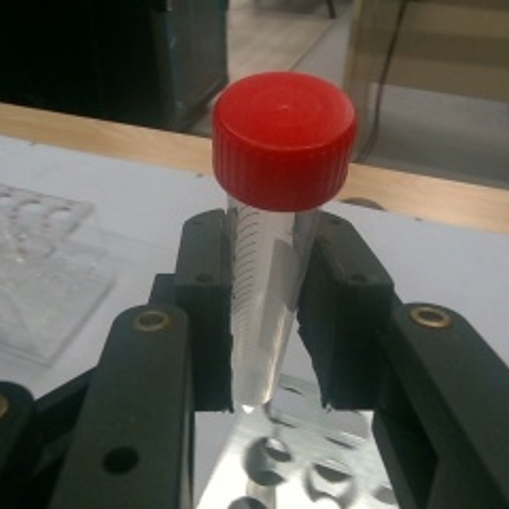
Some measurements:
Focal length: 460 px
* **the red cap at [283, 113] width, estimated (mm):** 19
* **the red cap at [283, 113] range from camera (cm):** 6
